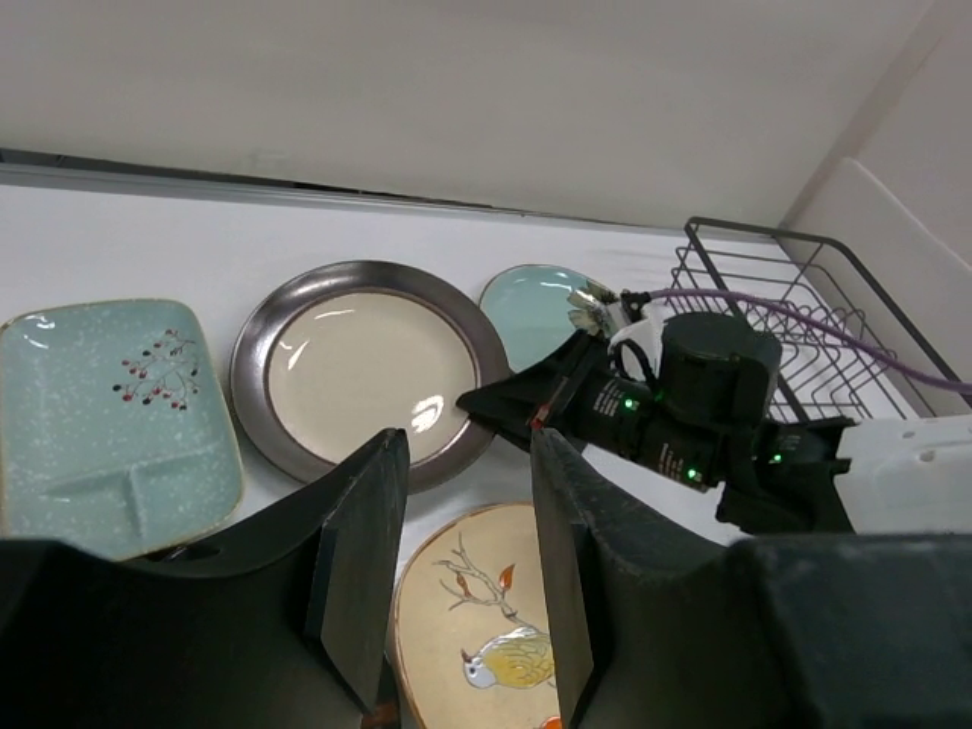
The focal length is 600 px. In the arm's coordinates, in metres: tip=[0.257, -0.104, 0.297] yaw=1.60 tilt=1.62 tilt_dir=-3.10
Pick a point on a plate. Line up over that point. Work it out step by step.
Plate: at (119, 456)
Spot straight below the gripper: (344, 704)
Gap right in the image ≈ -0.175 m
Gap up in the image ≈ 0.141 m
Image right, in the arm's axes = (cos(yaw), sin(yaw)) = (cos(1.60), sin(1.60)) = (-0.029, 1.000)
Image up, in the arm's axes = (-sin(yaw), cos(yaw)) = (-1.000, -0.029)
Move = gap right * image right + gap up * image up = -0.175 * (-0.029, 1.000) + 0.141 * (-1.000, -0.029) = (-0.136, -0.179) m
Target = tip + move = (0.257, -0.104) + (-0.136, -0.179) = (0.121, -0.283) m
Length of the move = sqrt((-0.136)^2 + (-0.179)^2) = 0.225 m
Already lined up (within 0.02 m)? 0.225 >= 0.02, so no
